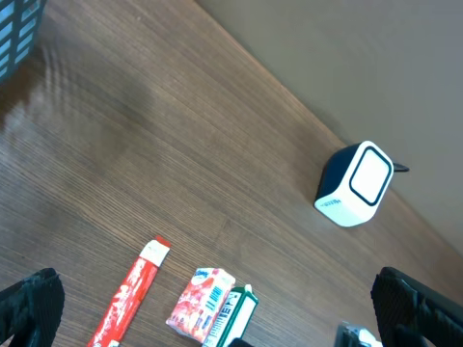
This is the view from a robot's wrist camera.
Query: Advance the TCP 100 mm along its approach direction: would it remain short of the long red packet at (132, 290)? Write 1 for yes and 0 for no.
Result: 1
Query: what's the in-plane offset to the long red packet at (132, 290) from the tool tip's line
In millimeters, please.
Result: left 92; down 185
